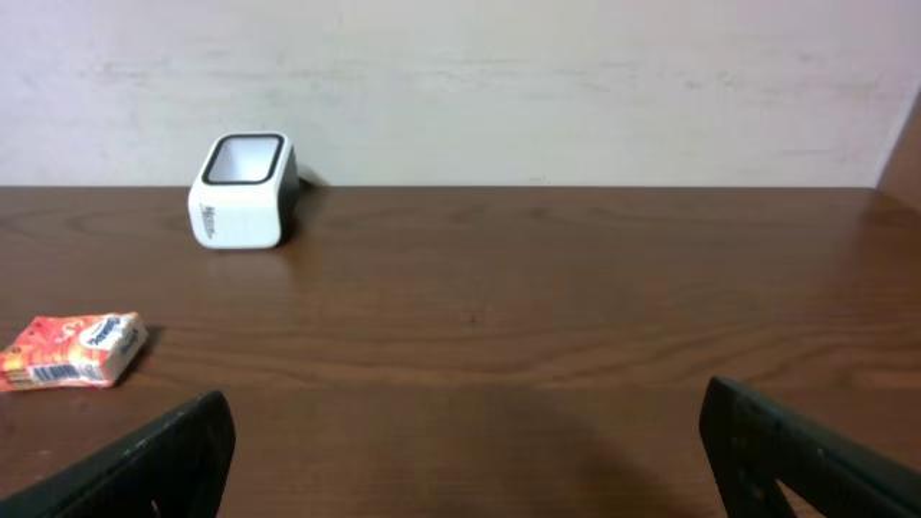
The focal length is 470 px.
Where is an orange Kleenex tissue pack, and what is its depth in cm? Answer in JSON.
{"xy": [72, 351], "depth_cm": 30.7}
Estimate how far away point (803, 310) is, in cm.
38.8
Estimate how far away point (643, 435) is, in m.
0.285
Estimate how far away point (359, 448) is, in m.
0.278
